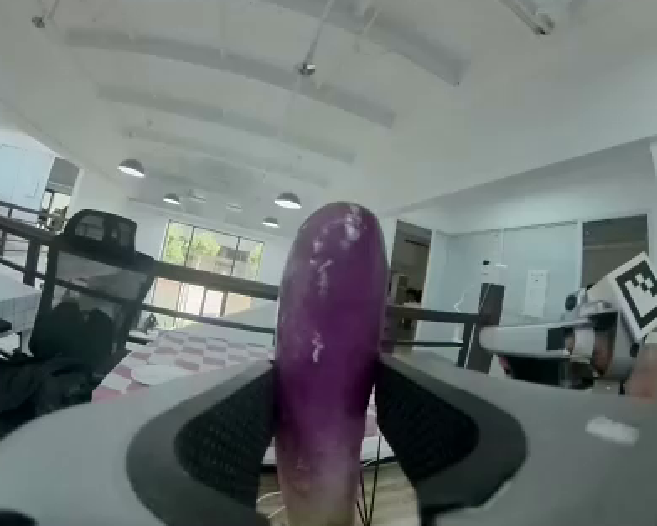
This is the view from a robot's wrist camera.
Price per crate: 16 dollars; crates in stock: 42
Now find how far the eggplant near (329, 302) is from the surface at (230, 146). Approximately 5.8 metres
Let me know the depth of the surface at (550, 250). Approximately 3.0 metres
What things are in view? There is a purple eggplant, a gripper, a black office chair, a checkered cloth, a railing, windows and ceiling lamps.
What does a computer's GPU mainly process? Graphics and images
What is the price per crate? The price per crate is 16 dollars.
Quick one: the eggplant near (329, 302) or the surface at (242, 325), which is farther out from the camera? The surface at (242, 325)
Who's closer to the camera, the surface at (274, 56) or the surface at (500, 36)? The surface at (500, 36)
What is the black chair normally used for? It is normally used for sitting, often at a desk.
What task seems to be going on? A gripper is holding up a long purple object that looks like an eggplant.
